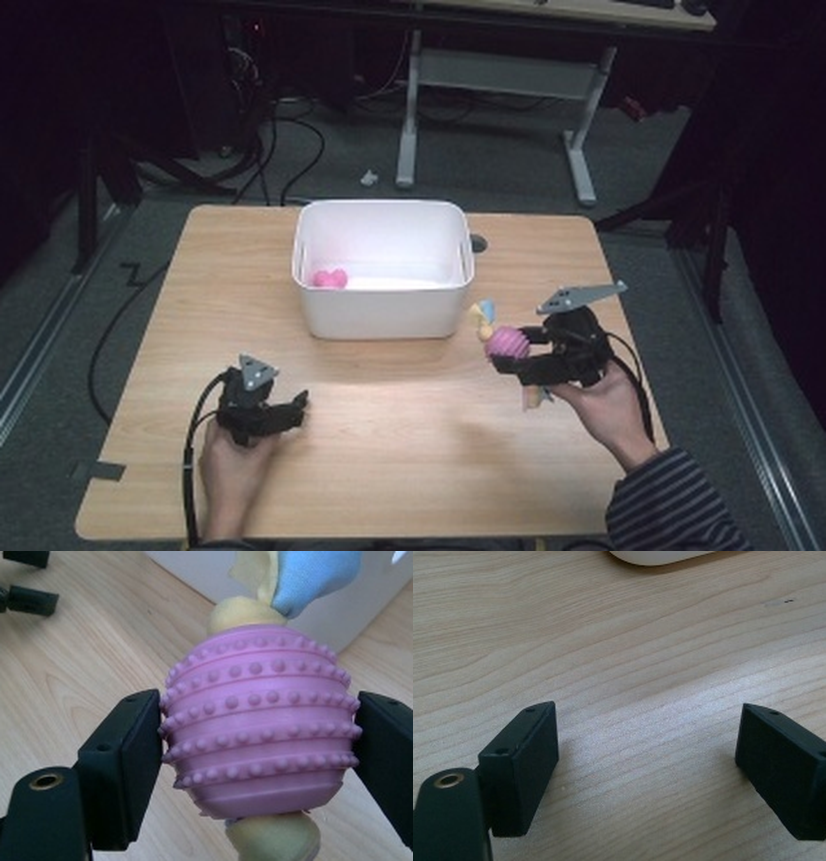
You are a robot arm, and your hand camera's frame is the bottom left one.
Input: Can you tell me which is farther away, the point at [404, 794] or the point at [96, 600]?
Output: The point at [96, 600].
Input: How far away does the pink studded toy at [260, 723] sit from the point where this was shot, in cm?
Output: 7.5 cm.
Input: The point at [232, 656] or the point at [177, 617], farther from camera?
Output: The point at [177, 617].
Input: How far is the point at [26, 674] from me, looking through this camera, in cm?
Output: 32.1 cm.
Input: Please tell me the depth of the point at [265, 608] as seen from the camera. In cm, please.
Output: 9.5 cm.
